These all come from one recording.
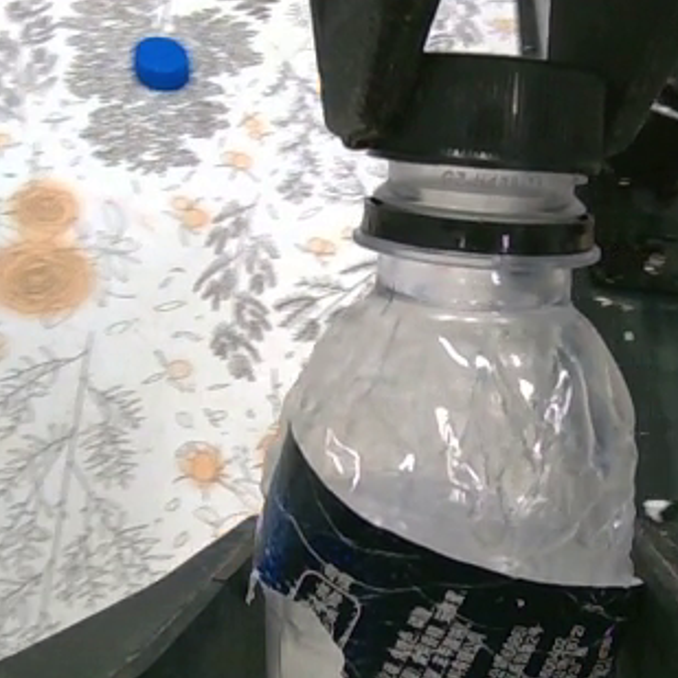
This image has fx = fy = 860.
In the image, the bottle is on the right.
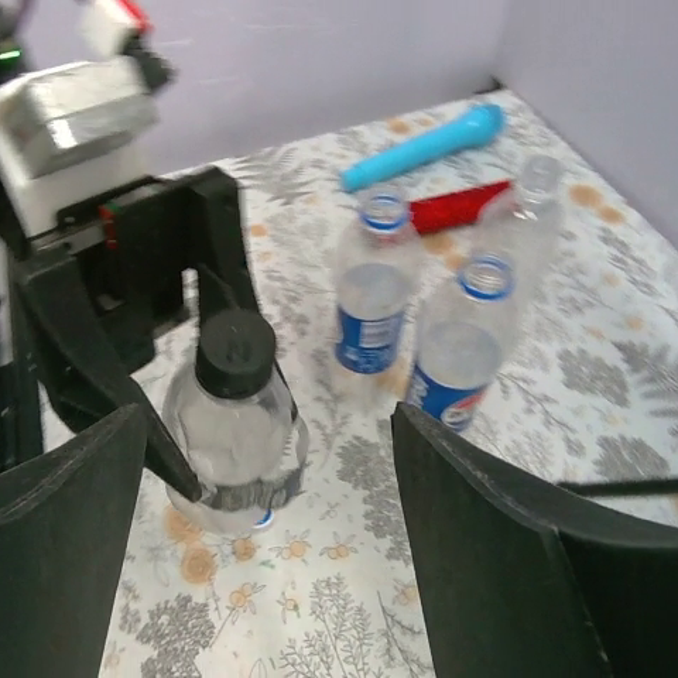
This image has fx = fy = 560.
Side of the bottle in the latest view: left.
